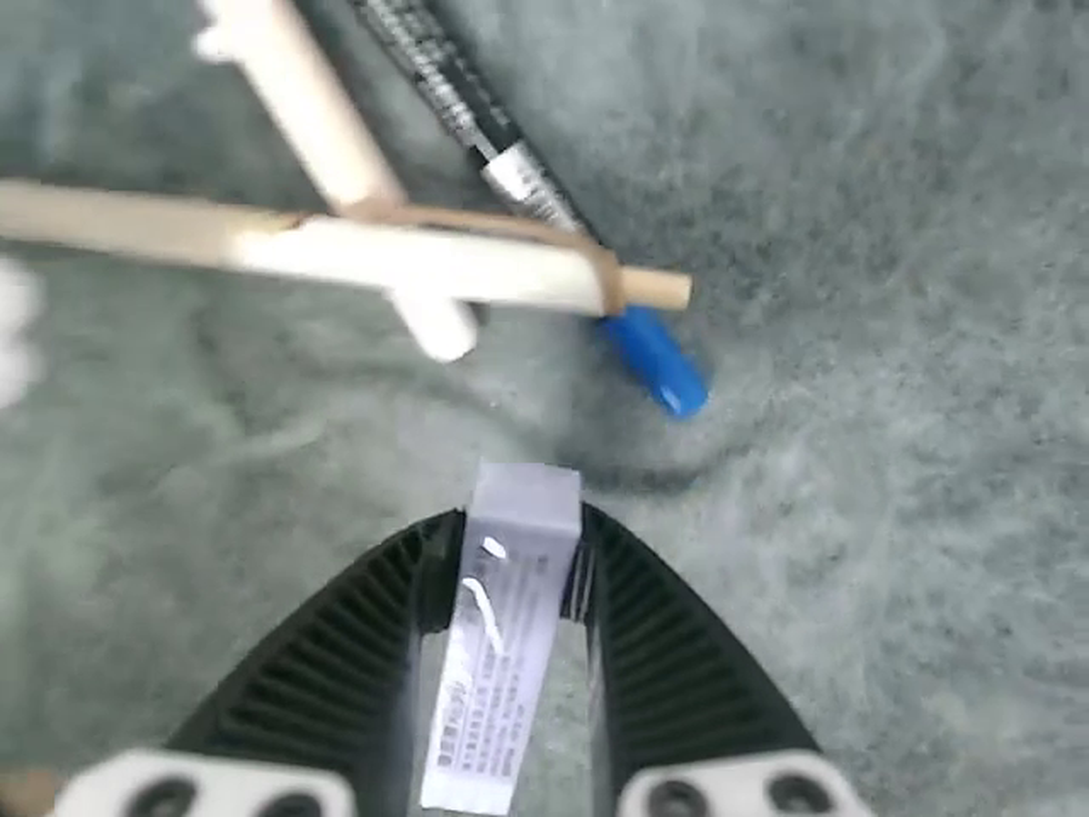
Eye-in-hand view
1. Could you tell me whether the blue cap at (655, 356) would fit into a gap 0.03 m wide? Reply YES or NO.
YES
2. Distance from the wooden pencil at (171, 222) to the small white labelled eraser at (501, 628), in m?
0.094 m
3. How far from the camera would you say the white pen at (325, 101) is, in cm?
13.4 cm
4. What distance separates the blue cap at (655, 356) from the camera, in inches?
5.9 in
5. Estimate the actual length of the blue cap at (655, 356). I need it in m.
0.025 m
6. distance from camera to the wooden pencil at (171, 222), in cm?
14.0 cm
